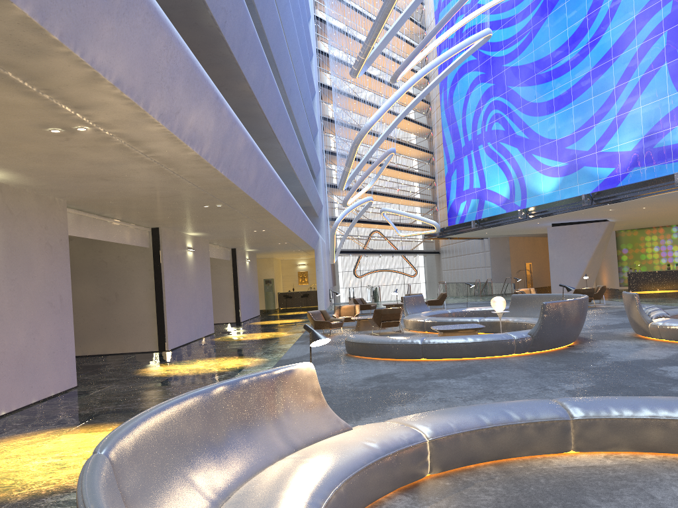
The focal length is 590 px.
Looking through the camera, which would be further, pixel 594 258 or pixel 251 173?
pixel 594 258

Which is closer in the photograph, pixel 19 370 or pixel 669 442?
pixel 669 442

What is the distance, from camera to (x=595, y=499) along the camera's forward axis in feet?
13.5

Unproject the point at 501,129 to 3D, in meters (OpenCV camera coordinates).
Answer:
(9.58, -8.50, 34.58)

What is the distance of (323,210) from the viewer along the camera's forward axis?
39537mm

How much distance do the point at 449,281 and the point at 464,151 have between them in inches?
826

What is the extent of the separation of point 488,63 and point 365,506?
1402 inches

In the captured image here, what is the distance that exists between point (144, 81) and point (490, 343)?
784 cm

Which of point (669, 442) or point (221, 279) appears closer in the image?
point (669, 442)

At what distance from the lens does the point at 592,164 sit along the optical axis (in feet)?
89.9

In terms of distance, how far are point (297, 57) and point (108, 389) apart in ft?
63.6

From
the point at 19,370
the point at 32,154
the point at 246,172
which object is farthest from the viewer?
the point at 246,172

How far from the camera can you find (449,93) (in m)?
40.6

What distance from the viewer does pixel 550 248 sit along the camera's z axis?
1323 inches

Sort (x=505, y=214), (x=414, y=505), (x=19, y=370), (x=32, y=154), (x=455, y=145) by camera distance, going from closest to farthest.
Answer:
(x=414, y=505) → (x=32, y=154) → (x=19, y=370) → (x=505, y=214) → (x=455, y=145)

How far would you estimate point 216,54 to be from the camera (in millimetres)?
12766

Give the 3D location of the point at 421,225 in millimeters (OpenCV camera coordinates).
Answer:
(8085, -4727, 57555)

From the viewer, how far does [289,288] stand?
43864 mm

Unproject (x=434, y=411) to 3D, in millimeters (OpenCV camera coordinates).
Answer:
(858, 1236, 5262)

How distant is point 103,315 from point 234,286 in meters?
10.9

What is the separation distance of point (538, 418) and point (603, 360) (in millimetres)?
5666

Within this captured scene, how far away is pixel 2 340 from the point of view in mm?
8599

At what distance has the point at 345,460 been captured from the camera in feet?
13.4
